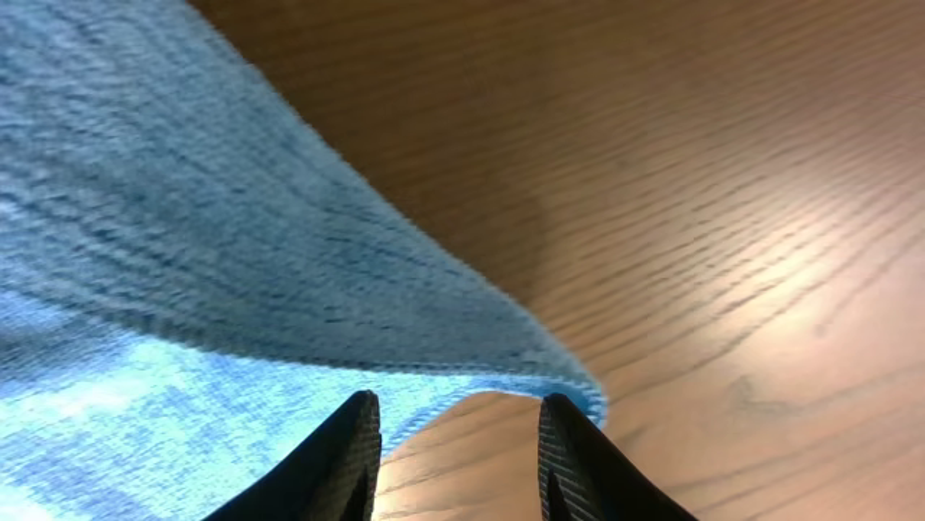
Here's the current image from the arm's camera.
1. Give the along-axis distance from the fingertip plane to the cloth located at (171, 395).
Around 2.9cm to go.
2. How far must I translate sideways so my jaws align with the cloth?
Roughly 8.0cm to the left.
